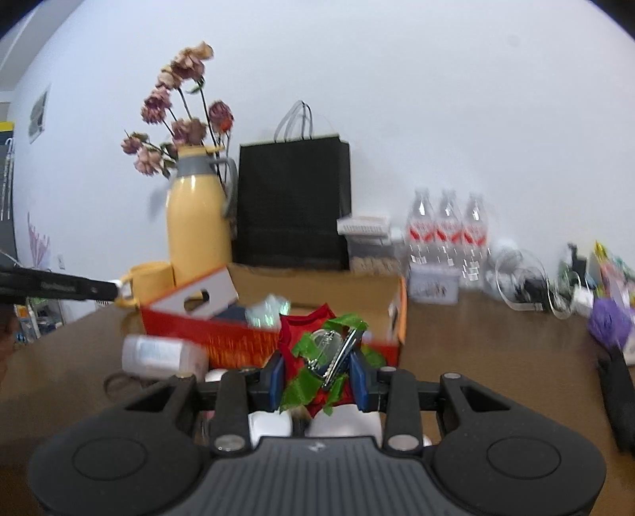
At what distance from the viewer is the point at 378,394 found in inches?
3.62

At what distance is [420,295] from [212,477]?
56.5 centimetres

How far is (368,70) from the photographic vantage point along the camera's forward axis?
1.880 ft

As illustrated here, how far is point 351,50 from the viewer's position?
0.56 m

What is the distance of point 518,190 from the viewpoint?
551 mm

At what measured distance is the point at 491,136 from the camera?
1.758 ft

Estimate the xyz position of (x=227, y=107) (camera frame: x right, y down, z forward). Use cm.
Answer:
(-19.5, -38.1, 52.8)

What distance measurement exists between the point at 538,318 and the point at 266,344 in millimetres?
509

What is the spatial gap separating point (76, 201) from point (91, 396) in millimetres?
1304

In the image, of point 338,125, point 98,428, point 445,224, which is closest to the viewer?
point 98,428

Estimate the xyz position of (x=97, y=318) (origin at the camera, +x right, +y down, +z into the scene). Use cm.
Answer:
(-43.7, 6.6, 46.1)

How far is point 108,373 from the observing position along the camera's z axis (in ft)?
0.99

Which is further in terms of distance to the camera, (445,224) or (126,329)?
(445,224)

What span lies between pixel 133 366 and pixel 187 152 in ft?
1.47

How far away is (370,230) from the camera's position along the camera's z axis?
1.764 ft

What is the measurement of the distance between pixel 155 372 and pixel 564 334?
24.36 inches

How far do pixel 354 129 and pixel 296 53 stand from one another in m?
0.28

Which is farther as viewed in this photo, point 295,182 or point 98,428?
point 295,182

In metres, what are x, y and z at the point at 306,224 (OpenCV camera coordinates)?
(-0.026, -0.130, 0.619)

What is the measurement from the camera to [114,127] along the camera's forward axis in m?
0.84

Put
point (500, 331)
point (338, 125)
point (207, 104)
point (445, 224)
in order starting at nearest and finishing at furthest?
point (500, 331)
point (445, 224)
point (338, 125)
point (207, 104)

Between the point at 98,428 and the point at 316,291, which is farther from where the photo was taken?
the point at 316,291

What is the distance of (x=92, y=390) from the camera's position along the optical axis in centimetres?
26.3
